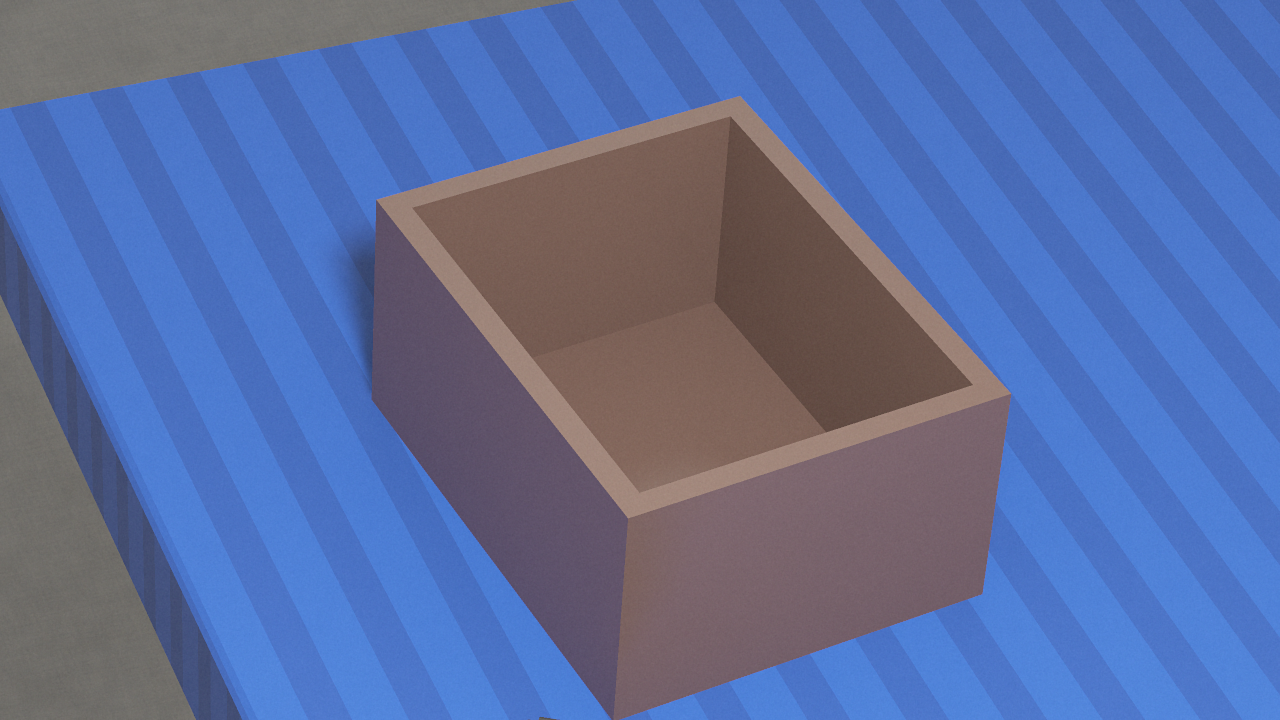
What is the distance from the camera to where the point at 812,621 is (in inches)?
32.16

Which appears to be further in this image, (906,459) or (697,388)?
(697,388)

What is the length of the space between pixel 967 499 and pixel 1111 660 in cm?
4.1

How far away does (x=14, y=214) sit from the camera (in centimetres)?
91.0

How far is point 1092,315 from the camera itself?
35.57 inches

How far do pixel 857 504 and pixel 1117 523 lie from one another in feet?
0.243

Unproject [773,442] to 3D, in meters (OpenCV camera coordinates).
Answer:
(0.026, 0.016, 0.863)

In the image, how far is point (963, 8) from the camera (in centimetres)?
98.4

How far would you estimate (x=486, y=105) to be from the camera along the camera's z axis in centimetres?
94.6

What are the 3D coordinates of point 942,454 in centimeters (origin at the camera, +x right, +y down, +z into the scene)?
(5.5, 1.7, 80.6)

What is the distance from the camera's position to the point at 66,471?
2.079 meters

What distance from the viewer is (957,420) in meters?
0.803

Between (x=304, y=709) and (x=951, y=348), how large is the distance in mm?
135

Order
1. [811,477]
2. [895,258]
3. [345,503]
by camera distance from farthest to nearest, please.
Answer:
[895,258] > [345,503] > [811,477]

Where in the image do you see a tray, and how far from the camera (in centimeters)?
(678,377), 87.6 centimeters

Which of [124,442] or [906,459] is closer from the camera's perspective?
[906,459]

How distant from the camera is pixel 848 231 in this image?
84.0 cm

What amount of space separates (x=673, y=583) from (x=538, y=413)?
39 mm
